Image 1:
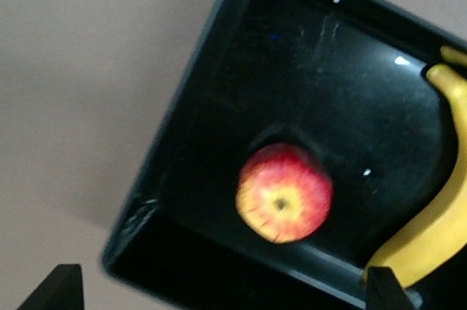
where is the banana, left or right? Right.
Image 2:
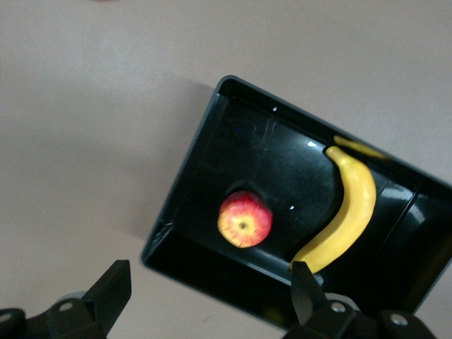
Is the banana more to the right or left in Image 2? Right.
